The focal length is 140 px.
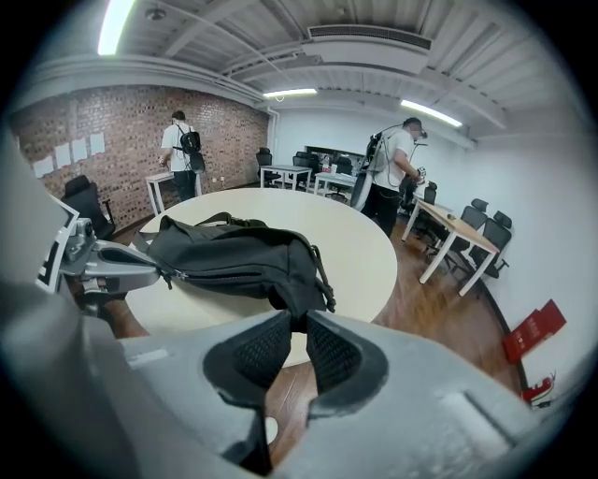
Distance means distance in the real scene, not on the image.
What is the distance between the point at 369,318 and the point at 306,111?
5.022 meters

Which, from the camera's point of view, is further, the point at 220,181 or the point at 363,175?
the point at 220,181

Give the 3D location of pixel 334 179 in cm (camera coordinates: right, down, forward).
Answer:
(51.7, -96.7, 209.3)

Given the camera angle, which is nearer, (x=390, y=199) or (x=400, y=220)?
(x=390, y=199)

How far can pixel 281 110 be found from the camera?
348.1 cm

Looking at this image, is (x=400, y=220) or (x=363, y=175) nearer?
(x=363, y=175)

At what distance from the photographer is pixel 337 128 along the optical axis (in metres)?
3.339

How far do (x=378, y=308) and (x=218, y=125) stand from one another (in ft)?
13.184

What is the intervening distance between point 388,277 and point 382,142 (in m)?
1.284

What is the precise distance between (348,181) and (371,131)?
2.587 metres

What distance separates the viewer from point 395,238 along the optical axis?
223.4 cm

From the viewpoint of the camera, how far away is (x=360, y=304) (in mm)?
254

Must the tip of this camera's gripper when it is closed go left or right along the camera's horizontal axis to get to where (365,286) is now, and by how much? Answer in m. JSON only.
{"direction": "right", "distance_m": 0.153}

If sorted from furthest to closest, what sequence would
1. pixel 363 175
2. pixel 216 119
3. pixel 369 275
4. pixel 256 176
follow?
pixel 256 176, pixel 216 119, pixel 363 175, pixel 369 275

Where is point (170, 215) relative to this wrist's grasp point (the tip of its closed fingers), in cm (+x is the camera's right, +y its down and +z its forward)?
(-55.7, -16.0, 36.8)

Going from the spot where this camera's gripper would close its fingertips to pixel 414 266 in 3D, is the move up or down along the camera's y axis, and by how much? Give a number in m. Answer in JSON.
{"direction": "down", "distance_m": 0.294}

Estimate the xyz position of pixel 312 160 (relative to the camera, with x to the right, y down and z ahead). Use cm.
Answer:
(35.9, -254.9, 413.6)

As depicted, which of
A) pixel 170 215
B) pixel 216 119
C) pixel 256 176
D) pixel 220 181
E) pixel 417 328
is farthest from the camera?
pixel 256 176

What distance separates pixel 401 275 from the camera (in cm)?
142.6

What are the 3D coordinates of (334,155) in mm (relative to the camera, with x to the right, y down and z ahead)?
(1026, -2581, 3865)

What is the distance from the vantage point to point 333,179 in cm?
209.0

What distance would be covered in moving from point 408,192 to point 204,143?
4.861m

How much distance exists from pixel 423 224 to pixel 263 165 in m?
4.253

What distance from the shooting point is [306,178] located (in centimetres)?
397.0

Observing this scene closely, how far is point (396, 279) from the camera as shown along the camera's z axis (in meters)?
1.371

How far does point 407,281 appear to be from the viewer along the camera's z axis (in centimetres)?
135.0

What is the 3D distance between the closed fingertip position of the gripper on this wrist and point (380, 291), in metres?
0.265
